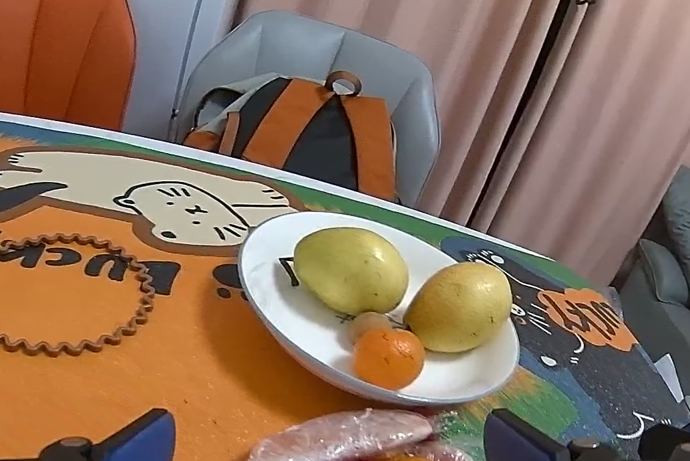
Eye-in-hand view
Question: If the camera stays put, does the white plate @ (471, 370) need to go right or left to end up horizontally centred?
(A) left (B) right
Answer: (A) left

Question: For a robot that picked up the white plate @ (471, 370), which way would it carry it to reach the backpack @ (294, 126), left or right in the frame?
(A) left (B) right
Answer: (A) left

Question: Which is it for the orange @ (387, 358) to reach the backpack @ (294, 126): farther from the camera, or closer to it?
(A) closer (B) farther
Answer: (B) farther

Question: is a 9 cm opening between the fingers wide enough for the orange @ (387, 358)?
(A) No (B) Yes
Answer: (B) Yes

